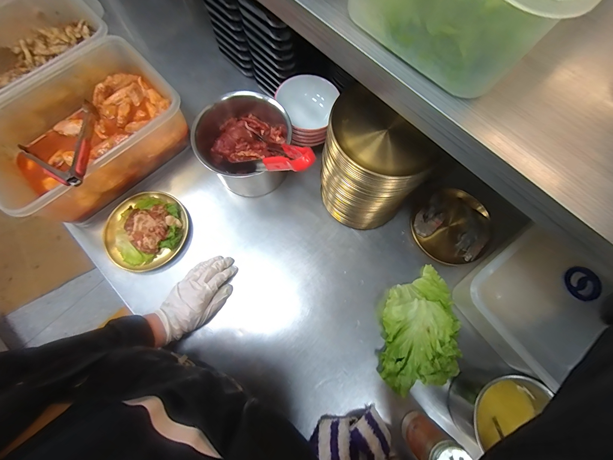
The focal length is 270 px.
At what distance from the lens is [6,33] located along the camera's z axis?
1.998 ft

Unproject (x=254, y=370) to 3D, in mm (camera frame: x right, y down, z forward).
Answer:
(-95, 253, 484)

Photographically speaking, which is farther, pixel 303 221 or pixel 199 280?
pixel 303 221

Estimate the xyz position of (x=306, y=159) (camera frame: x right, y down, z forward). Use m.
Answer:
(0.000, -0.093, 0.353)

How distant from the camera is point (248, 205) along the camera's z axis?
580mm

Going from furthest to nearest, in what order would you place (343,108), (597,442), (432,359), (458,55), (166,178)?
1. (166,178)
2. (432,359)
3. (343,108)
4. (458,55)
5. (597,442)

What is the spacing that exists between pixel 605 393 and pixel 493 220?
42.9 centimetres

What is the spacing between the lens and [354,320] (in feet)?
1.687

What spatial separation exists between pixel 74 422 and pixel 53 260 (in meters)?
1.581

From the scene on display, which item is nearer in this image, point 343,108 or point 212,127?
point 343,108

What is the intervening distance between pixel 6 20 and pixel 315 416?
1047 millimetres

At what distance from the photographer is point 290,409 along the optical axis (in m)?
0.466

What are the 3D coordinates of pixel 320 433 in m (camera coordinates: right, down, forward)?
(0.024, 0.342, 0.450)

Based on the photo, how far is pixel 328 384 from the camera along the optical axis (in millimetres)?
480

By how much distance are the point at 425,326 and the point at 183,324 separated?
425 mm

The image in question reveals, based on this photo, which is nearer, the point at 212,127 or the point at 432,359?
the point at 432,359

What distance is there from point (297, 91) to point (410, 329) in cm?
50.9

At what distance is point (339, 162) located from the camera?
0.444 meters

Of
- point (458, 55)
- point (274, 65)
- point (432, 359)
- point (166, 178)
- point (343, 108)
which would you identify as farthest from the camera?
point (166, 178)

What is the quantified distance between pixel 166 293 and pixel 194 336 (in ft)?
0.323

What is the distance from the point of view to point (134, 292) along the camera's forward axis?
51.6 cm

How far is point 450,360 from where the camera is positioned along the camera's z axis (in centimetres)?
45.9

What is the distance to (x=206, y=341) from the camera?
1.628 feet
